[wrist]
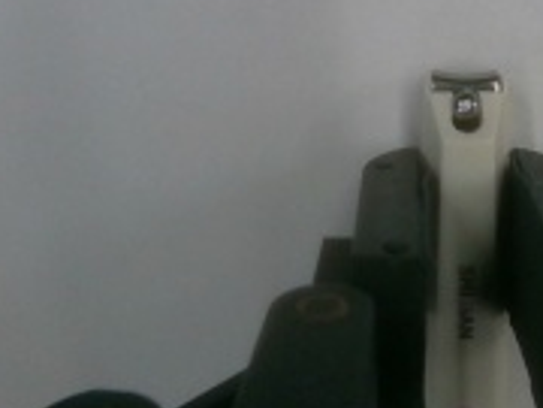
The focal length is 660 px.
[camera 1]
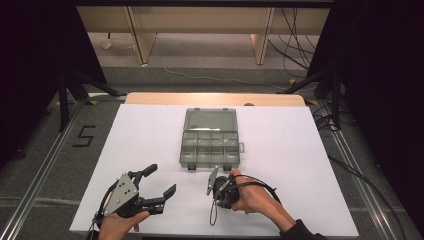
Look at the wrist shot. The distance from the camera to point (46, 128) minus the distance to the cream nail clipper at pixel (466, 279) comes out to 3.4 cm.
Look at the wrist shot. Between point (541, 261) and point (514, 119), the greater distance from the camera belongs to point (514, 119).
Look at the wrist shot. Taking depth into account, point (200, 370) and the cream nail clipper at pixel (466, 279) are 5.3 cm apart.
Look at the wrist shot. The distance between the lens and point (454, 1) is 10.2 cm.
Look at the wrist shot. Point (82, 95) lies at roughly 11.7 cm from the camera.
